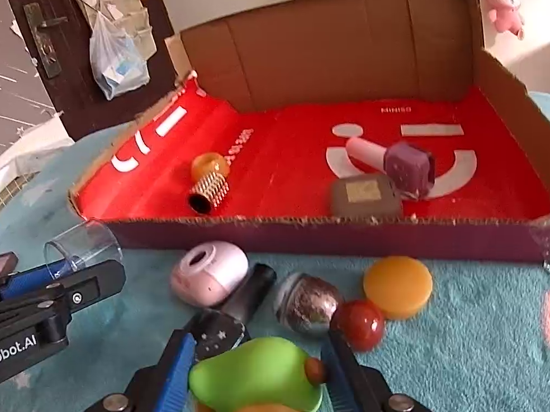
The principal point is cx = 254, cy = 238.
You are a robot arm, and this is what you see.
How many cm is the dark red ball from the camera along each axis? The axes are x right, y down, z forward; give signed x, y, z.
(4.9, 3.3, 15.4)
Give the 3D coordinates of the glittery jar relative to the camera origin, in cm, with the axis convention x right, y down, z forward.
(2.5, 2.5, 16.8)
